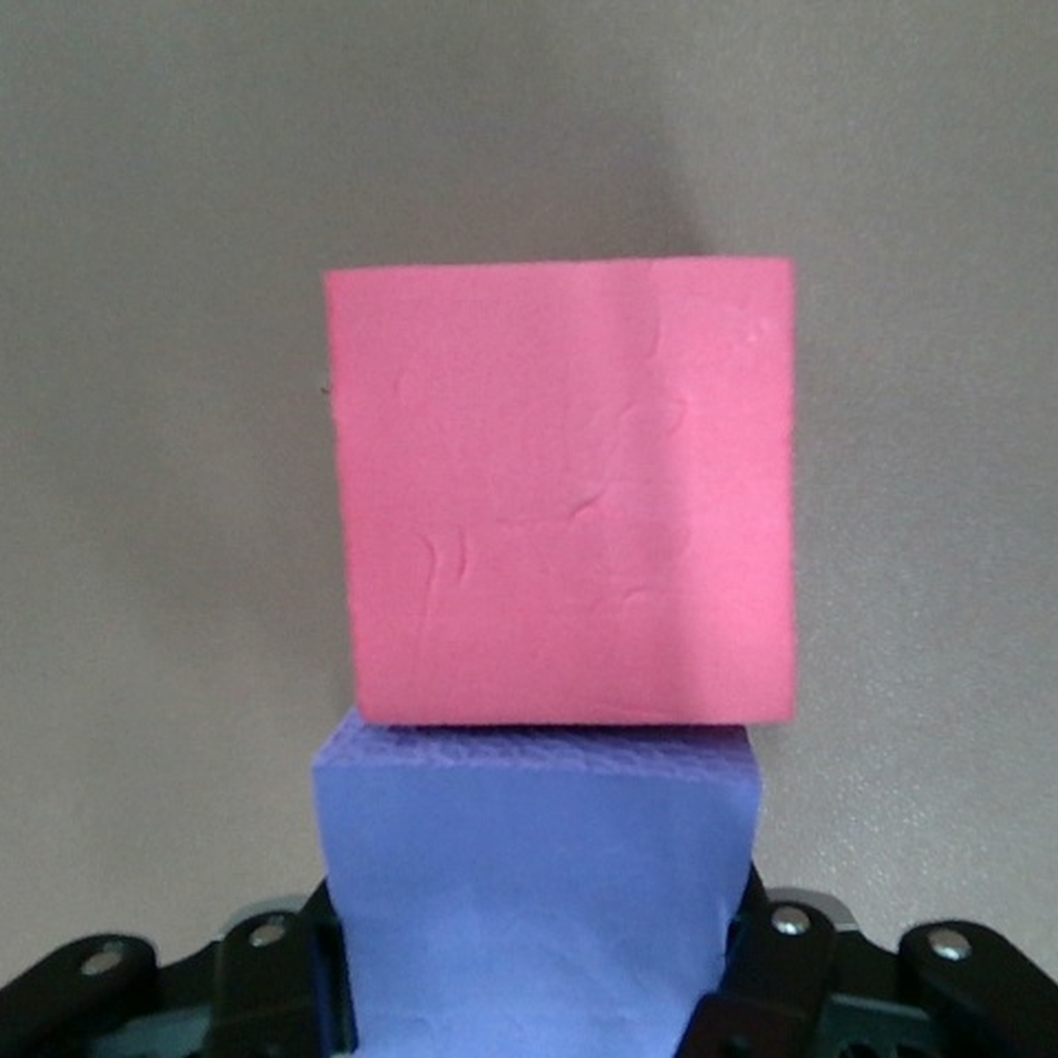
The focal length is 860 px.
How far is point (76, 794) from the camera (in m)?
0.187
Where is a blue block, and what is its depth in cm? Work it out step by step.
Position in the image: (536, 882)
Edges: (329, 883), (736, 899)
Span in the image = √((736 − 329)² + (899 − 883)²) = 407 px
Real span ≈ 5.5 cm
Distance from the camera = focal length × real span ÷ span in the image = 860 × 5.5 ÷ 407 = 11.6 cm
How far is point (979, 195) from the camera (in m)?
0.156
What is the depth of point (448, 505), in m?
0.108
